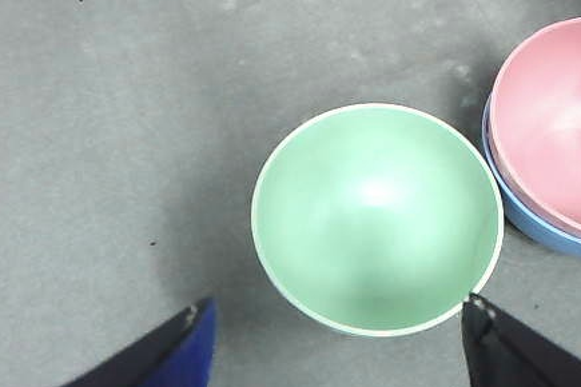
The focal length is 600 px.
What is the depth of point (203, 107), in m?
0.49
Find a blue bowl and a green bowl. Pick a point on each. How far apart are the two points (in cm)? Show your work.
Blue bowl: at (526, 222), depth: about 37.9 cm
Green bowl: at (378, 204), depth: about 43.6 cm
Difference in the image plane: about 8.9 cm
Depth difference = 43.6 - 37.9 = 5.7 cm
Straight-line distance = sqrt(difference in the image plane^2 + depth difference^2) = sqrt(8.9^2 + 5.7^2) = 10.6 cm
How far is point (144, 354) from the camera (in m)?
0.10
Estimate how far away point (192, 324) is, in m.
0.11
